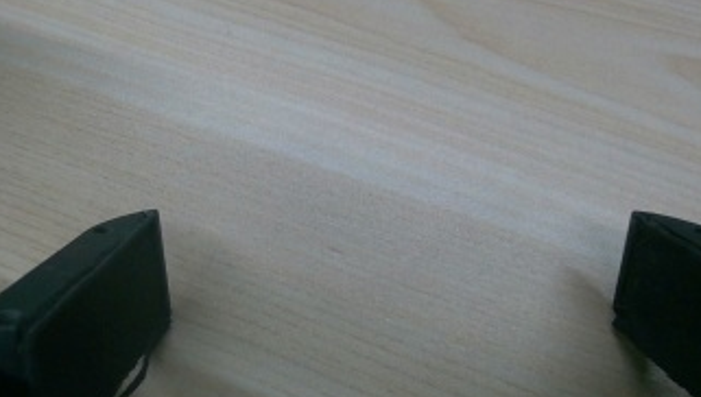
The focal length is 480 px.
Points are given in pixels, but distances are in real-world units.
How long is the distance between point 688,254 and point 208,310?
0.285ft

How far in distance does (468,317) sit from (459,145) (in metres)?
0.04

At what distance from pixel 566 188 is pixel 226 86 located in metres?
0.09

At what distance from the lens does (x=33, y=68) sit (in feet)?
0.42

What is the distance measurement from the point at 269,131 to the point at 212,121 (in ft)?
0.05

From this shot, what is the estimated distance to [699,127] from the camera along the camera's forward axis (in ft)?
0.40

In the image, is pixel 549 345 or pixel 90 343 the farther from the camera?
pixel 549 345

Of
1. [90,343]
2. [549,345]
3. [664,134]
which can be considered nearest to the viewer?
[90,343]

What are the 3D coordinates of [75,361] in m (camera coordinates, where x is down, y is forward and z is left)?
(0.021, 0.061, 0.035)

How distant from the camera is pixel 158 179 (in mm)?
114

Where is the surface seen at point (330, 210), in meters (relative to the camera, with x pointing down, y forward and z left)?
(0.003, 0.111, 0.005)

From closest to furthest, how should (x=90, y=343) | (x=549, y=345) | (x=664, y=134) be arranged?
(x=90, y=343), (x=549, y=345), (x=664, y=134)

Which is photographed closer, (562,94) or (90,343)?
(90,343)

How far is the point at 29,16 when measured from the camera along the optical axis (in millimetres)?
138

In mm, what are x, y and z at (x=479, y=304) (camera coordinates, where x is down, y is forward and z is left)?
(23, 101, -27)

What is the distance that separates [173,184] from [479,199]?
7.3 cm

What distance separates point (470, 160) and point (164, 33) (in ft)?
0.30

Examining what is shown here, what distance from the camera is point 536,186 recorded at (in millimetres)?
113

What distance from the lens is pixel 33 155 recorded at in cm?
11.7

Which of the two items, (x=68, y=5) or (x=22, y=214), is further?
(x=68, y=5)

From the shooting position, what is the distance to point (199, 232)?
0.354 ft

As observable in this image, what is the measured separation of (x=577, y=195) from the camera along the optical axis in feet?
0.37

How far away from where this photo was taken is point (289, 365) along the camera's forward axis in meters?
0.10
